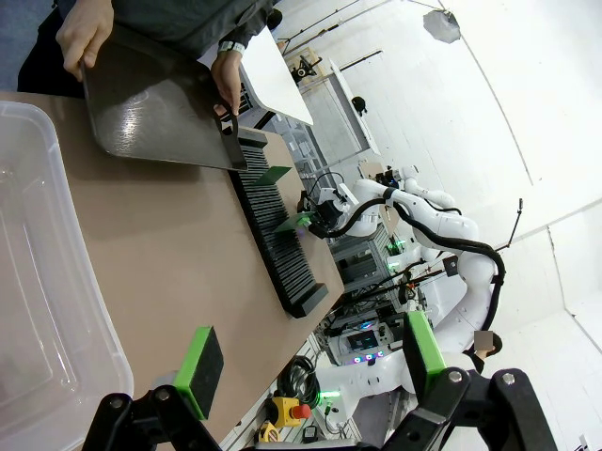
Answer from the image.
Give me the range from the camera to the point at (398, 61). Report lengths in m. 3.48
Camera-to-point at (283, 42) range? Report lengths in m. 3.66
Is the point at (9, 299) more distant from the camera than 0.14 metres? Yep
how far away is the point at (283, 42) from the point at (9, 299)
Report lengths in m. 4.11
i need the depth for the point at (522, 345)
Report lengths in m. 3.30
